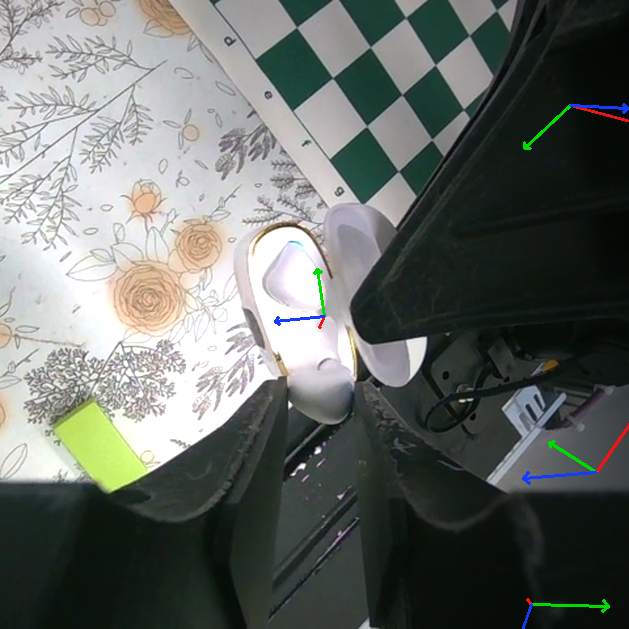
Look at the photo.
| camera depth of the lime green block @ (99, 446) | 299 millimeters |
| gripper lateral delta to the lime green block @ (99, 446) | Left by 119 millimeters |
